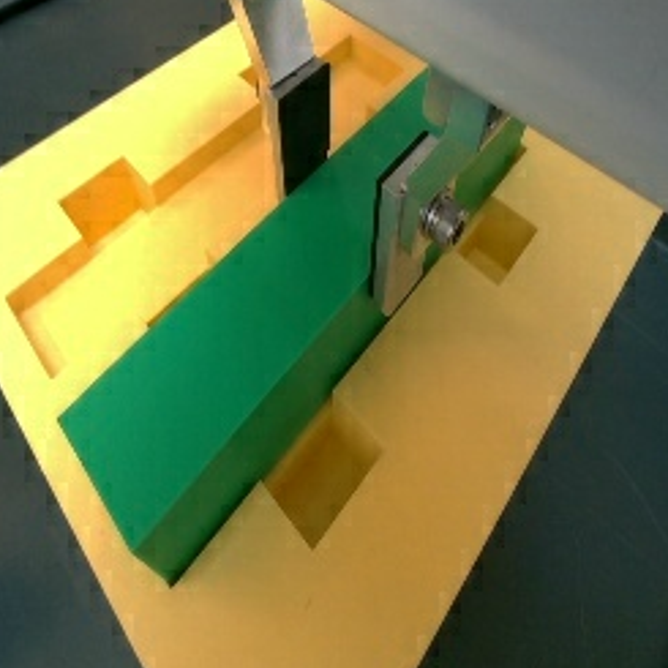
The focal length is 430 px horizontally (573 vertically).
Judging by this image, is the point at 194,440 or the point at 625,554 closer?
the point at 194,440

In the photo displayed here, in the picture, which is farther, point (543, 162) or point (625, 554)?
point (543, 162)

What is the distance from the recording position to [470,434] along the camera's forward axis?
14.0cm

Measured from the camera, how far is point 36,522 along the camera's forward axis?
0.176 metres

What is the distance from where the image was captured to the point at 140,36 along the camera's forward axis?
33.9 centimetres

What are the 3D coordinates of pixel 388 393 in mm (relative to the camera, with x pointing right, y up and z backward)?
(18, -15, -146)

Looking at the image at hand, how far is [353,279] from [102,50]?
319 mm

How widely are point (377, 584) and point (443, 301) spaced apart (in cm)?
8.1

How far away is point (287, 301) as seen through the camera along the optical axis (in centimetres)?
12.4

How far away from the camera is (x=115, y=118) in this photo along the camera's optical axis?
0.207m

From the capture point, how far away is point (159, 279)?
0.580 feet

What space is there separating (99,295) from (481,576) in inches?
7.02

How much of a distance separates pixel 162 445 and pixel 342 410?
0.062 meters

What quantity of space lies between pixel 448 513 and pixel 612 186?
143mm

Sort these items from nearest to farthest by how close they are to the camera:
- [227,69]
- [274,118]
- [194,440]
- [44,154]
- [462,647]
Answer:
[194,440]
[274,118]
[462,647]
[44,154]
[227,69]

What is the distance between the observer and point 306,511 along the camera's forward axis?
0.151m

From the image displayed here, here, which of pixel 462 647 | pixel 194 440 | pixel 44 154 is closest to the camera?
pixel 194 440

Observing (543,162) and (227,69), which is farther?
(227,69)

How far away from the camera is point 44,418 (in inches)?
5.43

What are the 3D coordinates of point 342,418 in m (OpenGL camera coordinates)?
(0.003, -0.022, -0.149)

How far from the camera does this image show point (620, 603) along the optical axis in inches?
6.71

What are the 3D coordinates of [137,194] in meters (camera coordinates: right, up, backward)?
(-0.098, 0.052, -0.208)
